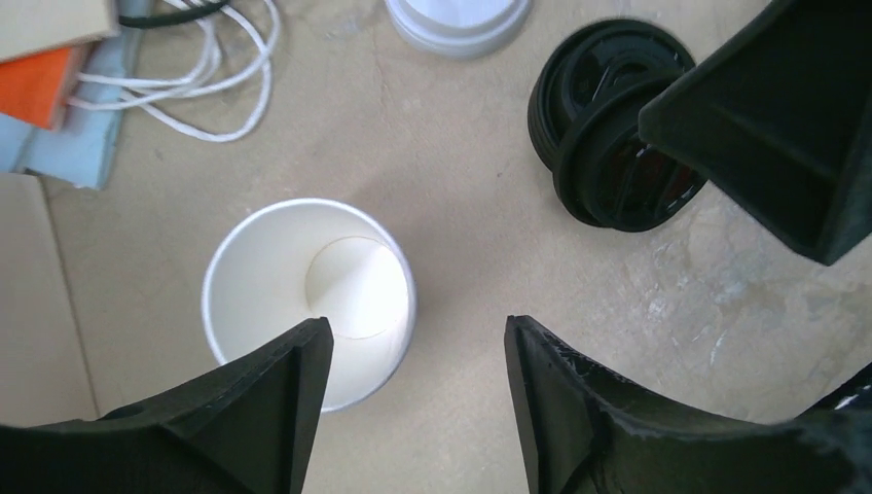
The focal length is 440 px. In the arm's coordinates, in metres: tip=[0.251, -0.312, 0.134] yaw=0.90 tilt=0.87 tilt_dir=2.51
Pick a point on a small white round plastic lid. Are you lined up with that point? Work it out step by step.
Small white round plastic lid: at (452, 28)
Going straight down, the gripper lands at: (438, 299)
Offset right in the image ≈ 0.009 m
Offset up in the image ≈ 0.153 m
Image right, in the arm's axes = (cos(yaw), sin(yaw)) = (cos(0.90), sin(0.90)) = (0.622, 0.783)
Image up, in the arm's axes = (-sin(yaw), cos(yaw)) = (-0.783, 0.622)
Move = offset right · image right + offset up · image up = 0.009 · (0.622, 0.783) + 0.153 · (-0.783, 0.622) = (-0.114, 0.102) m
New position = tip + move = (0.251, -0.312) + (-0.114, 0.102) = (0.137, -0.210) m
Length of the move = √((-0.114)² + 0.102²) = 0.153 m
Lined up (within 0.02 m)? 0.153 ≥ 0.02, so no
